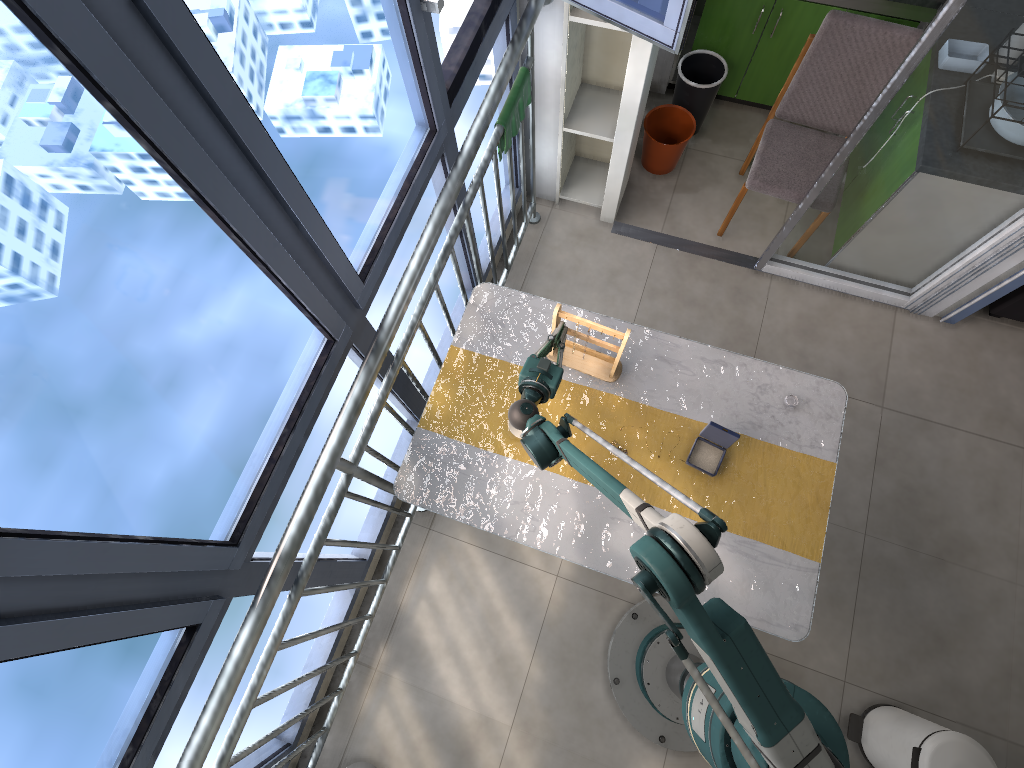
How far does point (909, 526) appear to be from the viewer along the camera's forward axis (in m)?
2.26

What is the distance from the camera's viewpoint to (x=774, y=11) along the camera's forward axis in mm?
2467

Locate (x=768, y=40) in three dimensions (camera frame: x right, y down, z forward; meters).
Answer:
(1.269, -1.700, 2.594)

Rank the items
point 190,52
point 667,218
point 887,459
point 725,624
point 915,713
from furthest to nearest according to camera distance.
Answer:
point 667,218 > point 887,459 > point 915,713 > point 725,624 > point 190,52

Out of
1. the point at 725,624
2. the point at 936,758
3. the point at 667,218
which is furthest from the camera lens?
the point at 667,218

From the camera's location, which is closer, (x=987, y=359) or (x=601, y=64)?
(x=601, y=64)

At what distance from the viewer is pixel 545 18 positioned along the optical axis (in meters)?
1.93

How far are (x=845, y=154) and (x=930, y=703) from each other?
2137 millimetres

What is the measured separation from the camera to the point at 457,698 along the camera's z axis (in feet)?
7.03

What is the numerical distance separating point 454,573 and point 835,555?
1.64 meters

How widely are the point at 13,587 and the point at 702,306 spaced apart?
2.62m

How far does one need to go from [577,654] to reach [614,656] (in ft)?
0.50

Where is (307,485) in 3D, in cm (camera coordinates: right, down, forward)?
(-50.5, 25.1, 129.5)

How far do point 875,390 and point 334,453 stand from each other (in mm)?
2441

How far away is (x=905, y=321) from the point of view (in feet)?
8.41

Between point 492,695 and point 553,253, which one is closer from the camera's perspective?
point 492,695

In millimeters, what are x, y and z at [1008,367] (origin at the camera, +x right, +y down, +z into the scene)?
(2334, -78, 2464)

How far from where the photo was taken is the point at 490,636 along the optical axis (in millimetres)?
2210

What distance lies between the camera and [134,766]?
106.3 cm

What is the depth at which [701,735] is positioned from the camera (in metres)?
1.33

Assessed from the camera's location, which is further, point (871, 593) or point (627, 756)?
point (871, 593)

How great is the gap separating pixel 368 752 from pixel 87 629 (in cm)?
166.2

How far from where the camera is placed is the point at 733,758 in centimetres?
119.8
